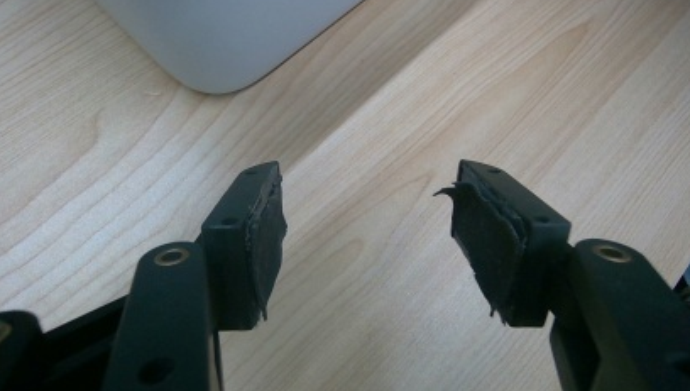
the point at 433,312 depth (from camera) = 6.6 in
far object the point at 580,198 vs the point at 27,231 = the point at 580,198
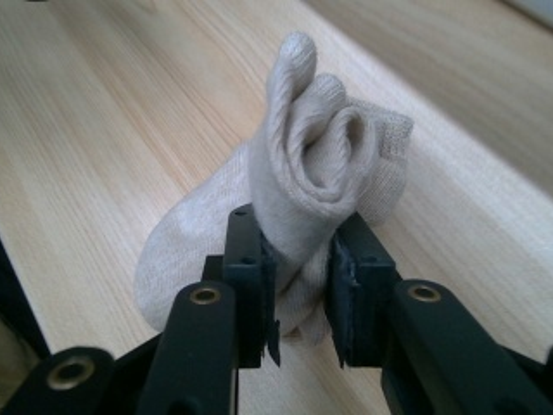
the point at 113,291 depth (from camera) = 5.8 in
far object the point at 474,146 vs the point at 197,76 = the point at 197,76
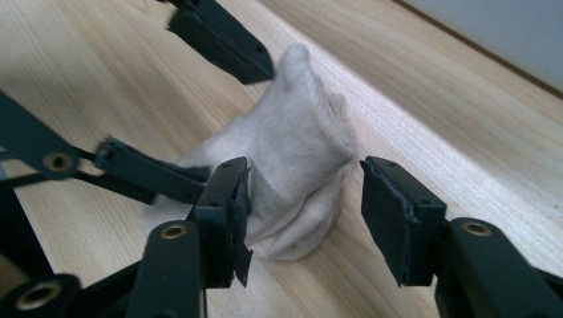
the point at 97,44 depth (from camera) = 7.2 in
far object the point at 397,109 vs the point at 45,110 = the point at 45,110
